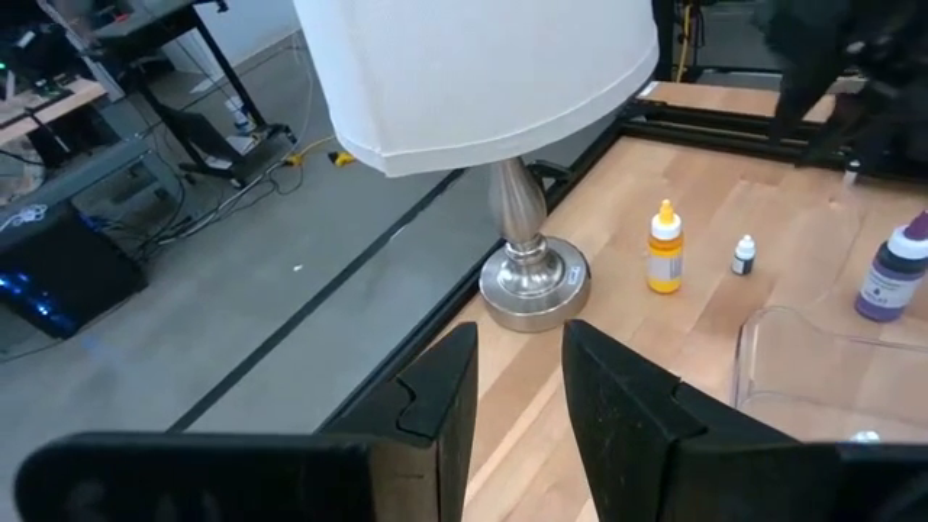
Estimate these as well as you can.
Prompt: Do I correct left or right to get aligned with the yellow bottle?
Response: Right.

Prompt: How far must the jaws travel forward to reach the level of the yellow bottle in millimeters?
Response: 350 mm.

